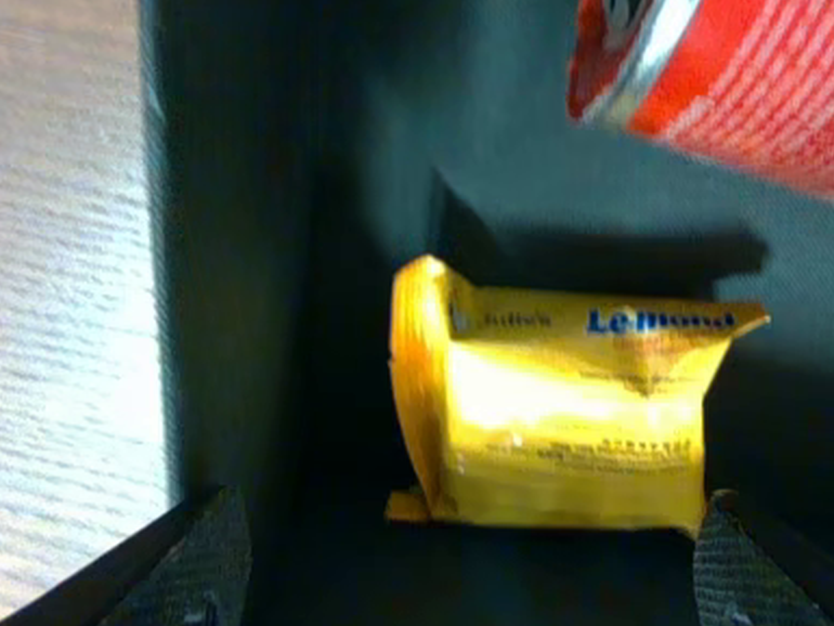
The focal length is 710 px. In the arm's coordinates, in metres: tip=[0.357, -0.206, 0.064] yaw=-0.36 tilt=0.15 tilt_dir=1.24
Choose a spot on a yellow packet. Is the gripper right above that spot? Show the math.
Yellow packet: pixel (551, 382)
Where the gripper would land: (463, 380)
Gap right in the image ≈ 0.017 m
Gap up in the image ≈ -0.001 m
Image right, in the arm's axes = (cos(yaw), sin(yaw)) = (cos(-0.36), sin(-0.36)) = (0.936, -0.352)
Image up, in the arm's axes = (-sin(yaw), cos(yaw)) = (0.352, 0.936)
Move = gap right × image right + gap up × image up = 0.017 × (0.936, -0.352) + (-0.001) × (0.352, 0.936) = (0.016, -0.007) m
Goal = tip + move = (0.357, -0.206) + (0.016, -0.007) = (0.373, -0.213) m
Length of the move = √(0.016² + (-0.007)²) = 0.017 m
Lined up (within 0.02 m)? 0.017 < 0.02, so yes
